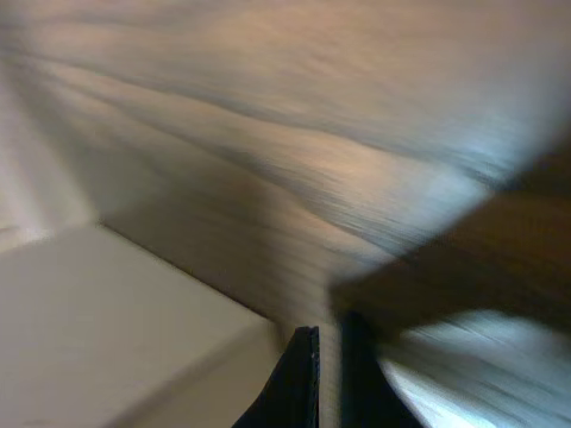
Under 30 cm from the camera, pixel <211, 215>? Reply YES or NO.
YES.
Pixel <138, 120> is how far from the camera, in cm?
About 14.7 cm.
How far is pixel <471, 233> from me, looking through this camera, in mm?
About 63 mm.
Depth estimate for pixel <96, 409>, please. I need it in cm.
About 11.2 cm.
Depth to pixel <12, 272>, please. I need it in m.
About 0.199 m.
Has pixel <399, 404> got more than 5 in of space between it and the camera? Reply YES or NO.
NO.
